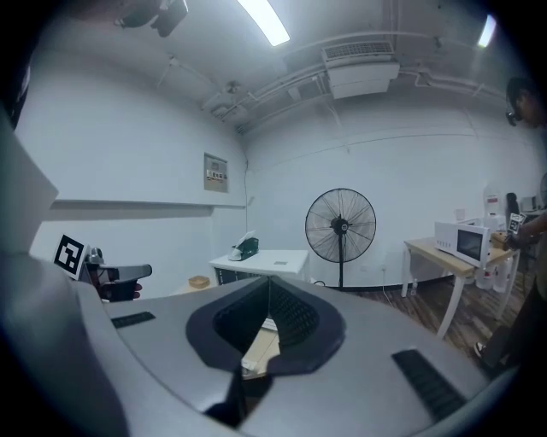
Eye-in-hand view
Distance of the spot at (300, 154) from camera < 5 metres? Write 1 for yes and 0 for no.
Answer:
1
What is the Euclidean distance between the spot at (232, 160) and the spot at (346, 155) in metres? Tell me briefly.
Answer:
Estimated: 1.86 metres.
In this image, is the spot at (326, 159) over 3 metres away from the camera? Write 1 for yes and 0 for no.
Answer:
0
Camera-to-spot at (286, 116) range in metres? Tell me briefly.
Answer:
I'd say 2.01 metres.
